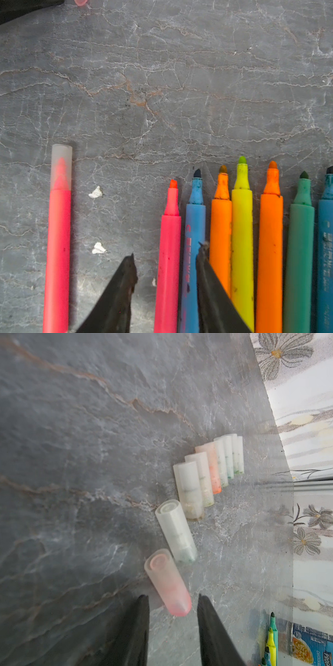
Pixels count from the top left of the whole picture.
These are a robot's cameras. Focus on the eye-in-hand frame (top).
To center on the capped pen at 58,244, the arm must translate left.
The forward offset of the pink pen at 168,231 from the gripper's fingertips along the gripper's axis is 39mm.
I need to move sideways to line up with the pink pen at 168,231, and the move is 5mm right.
